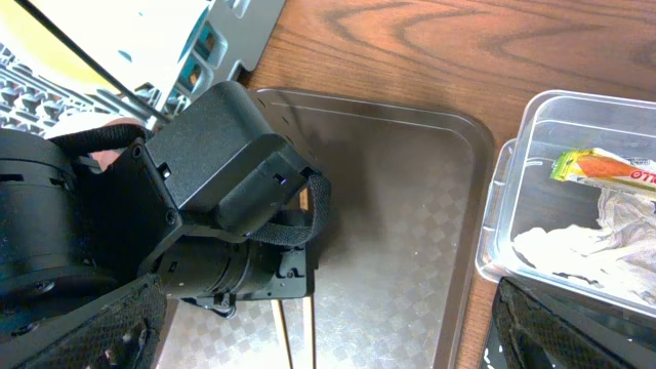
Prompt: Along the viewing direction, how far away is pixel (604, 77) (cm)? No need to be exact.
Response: 32 cm

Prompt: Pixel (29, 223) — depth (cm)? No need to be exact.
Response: 11 cm

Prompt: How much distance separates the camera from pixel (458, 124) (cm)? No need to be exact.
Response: 34 cm

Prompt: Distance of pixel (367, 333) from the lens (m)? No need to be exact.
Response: 0.31 m

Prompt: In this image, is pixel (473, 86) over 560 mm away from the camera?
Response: no

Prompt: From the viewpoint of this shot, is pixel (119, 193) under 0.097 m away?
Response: no

